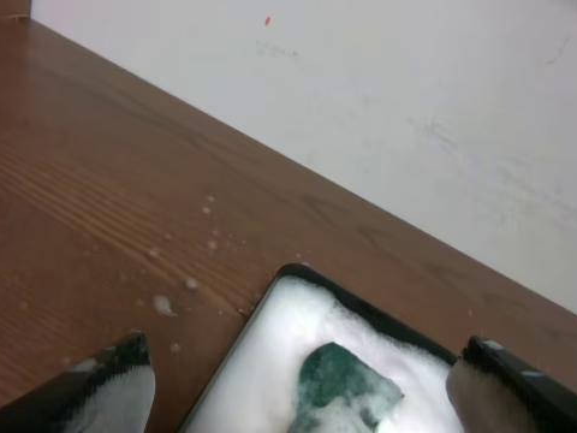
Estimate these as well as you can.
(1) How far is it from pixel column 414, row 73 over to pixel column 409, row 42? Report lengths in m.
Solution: approx. 0.041 metres
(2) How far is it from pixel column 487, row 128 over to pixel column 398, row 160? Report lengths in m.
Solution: approx. 0.130 metres
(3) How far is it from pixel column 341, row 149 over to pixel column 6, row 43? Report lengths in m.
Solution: approx. 0.479 metres
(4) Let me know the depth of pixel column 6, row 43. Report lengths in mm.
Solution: approx. 532 millimetres
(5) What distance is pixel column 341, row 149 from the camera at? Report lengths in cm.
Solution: approx. 59.7 centimetres
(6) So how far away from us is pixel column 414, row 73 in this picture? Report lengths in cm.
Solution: approx. 52.5 centimetres
